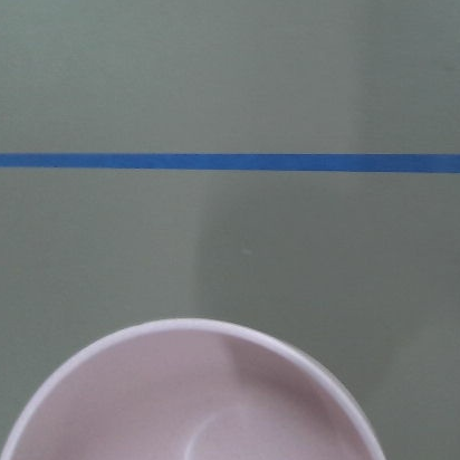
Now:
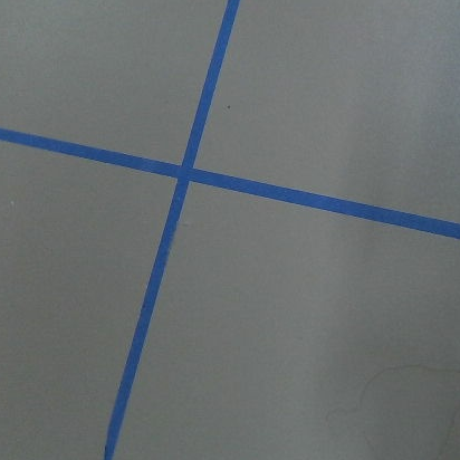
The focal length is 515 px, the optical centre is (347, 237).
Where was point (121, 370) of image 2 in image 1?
out of view
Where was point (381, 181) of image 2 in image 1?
out of view
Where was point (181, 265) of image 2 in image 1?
out of view
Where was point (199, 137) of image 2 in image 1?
out of view
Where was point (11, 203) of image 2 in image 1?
[244, 253]
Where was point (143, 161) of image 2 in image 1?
[437, 159]
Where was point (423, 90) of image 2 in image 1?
out of view
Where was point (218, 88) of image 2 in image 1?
out of view
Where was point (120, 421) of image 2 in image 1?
out of view
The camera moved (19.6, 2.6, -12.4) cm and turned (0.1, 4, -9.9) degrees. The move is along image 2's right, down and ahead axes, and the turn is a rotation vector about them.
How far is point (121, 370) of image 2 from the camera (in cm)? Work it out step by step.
In image 1: out of view, so can't triangulate
Depth by eye ~ 38.8 cm
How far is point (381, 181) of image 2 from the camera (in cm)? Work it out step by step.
In image 1: out of view, so can't triangulate
Depth by eye ~ 36.4 cm
